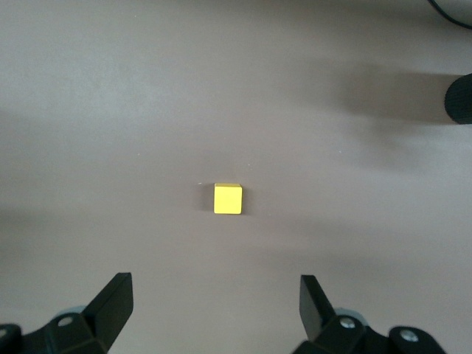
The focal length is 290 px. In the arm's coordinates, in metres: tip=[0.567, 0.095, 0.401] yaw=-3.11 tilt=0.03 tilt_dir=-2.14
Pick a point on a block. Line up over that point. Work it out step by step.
Block: pixel (227, 200)
Going straight down, the gripper lands at: (226, 193)
Offset right in the image ≈ 0.003 m
Offset up in the image ≈ -0.012 m
Image right, in the arm's axes = (cos(yaw), sin(yaw)) = (cos(-3.11), sin(-3.11)) = (-1.000, -0.032)
Image up, in the arm's axes = (-sin(yaw), cos(yaw)) = (0.032, -1.000)
Move = offset right × image right + offset up × image up = 0.003 × (-1.000, -0.032) + (-0.012) × (0.032, -1.000) = (-0.003, 0.012) m
Goal = tip + move = (0.567, 0.095) + (-0.003, 0.012) = (0.564, 0.107) m
Distance to move = √((-0.003)² + 0.012²) = 0.012 m
Lined up before moving (within 0.02 m)? 0.012 < 0.02, so yes
